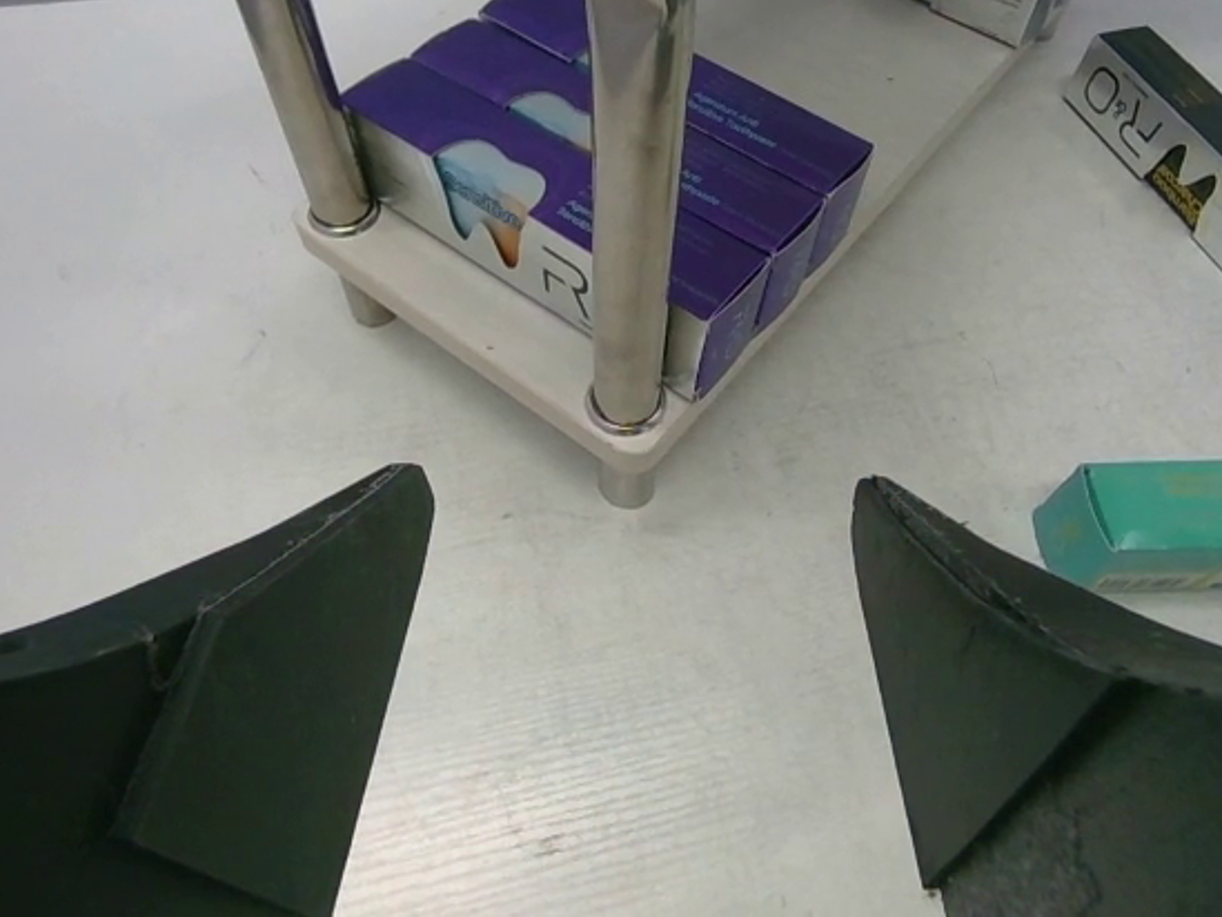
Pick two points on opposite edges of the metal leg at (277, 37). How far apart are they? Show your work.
Physical size ≈ 2.2 cm
Endpoints: (254, 45), (316, 26)
Apparent size = √((316 - 254)² + (45 - 26)²) = 65 px
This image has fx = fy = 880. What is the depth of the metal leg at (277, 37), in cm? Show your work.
Distance = focal length × physical size / apparent size = 880 × 2.2 / 65 = 29.8 cm
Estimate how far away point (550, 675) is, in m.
0.337
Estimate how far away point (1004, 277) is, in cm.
46.8
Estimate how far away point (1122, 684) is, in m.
0.067
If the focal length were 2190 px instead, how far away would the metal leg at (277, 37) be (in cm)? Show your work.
Distance = focal length × physical size / apparent size = 2190 × 2.2 / 65 = 74.1 cm
